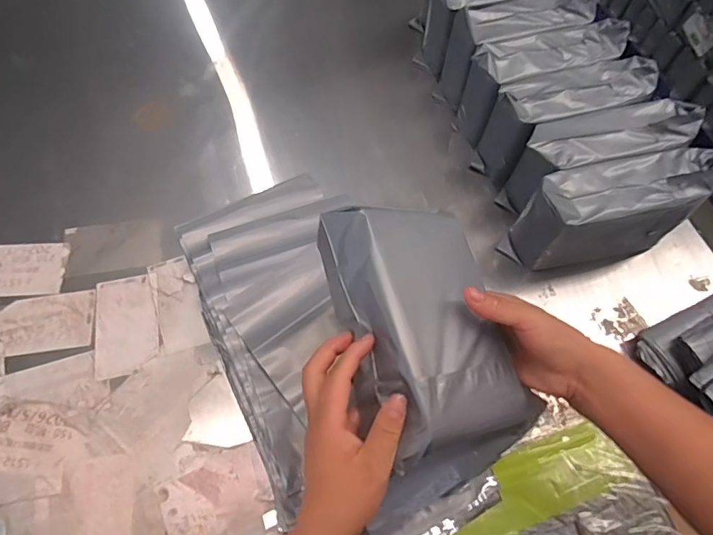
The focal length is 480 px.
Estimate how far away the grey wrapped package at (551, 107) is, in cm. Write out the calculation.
Edge pixels: (477, 161), (647, 59)
Real size: about 28.8 cm
Apparent size = sqrt((647 - 477)^2 + (161 - 59)^2) = 198 px
Depth = focal length * real size / apparent size = 480 * 28.8 / 198 = 69.8 cm
